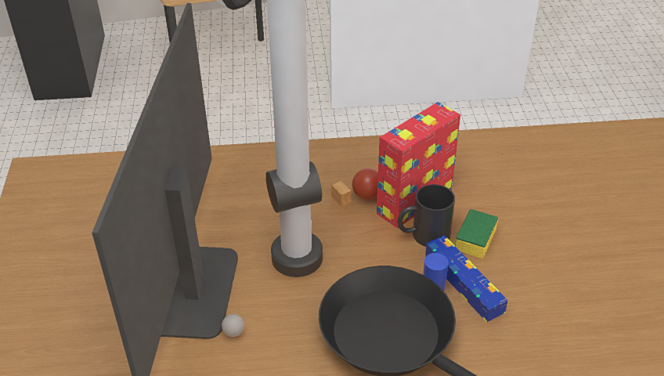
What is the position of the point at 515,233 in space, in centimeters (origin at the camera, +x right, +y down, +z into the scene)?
(36.9, 9.2, 166.3)

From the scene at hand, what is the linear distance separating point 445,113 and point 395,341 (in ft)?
1.526

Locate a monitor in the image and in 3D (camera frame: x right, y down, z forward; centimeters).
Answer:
(162, 217), at (-27.6, 4.8, 134.9)

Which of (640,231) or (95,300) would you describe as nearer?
(95,300)

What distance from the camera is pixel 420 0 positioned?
2.965 metres

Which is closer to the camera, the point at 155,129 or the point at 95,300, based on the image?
the point at 155,129

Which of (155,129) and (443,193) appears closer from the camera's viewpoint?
(155,129)

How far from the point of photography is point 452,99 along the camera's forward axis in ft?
10.725

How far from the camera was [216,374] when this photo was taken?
55.67 inches

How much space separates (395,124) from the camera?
3.175m

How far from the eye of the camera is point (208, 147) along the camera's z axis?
1.680m

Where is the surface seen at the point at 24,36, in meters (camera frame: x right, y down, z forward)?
(-1.155, -0.569, 3.110)

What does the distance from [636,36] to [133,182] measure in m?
3.014

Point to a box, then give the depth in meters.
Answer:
(416,159), 1.592 meters

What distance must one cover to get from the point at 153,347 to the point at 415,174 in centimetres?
60.4

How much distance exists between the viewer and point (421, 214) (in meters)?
1.591

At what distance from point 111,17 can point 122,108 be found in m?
0.681

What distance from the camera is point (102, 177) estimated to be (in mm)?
1802

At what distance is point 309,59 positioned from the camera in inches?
138.38
